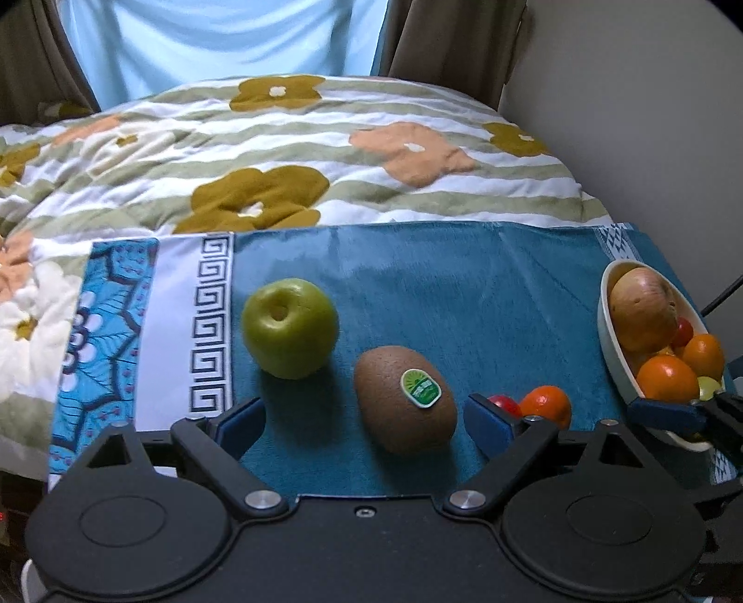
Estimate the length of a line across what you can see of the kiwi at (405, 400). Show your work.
True size ≈ 5.3 cm
Edge pixels: (393, 345), (418, 453)
Apparent size = √((418 − 393)² + (453 − 345)²) = 111 px
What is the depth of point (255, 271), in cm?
24.1
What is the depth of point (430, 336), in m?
0.231
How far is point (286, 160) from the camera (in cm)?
63.5
